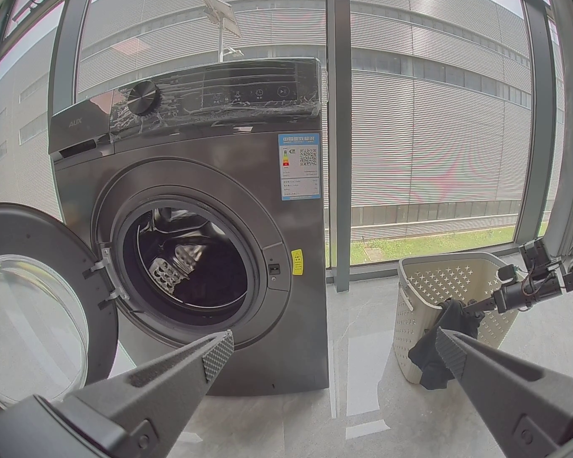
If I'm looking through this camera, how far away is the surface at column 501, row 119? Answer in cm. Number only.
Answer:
81.7
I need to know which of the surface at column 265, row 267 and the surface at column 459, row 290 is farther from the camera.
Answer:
surface at column 459, row 290
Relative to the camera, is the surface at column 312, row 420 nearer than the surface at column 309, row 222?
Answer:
No.
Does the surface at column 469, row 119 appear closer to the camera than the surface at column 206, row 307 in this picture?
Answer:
No.
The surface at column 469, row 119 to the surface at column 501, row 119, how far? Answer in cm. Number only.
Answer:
29.2
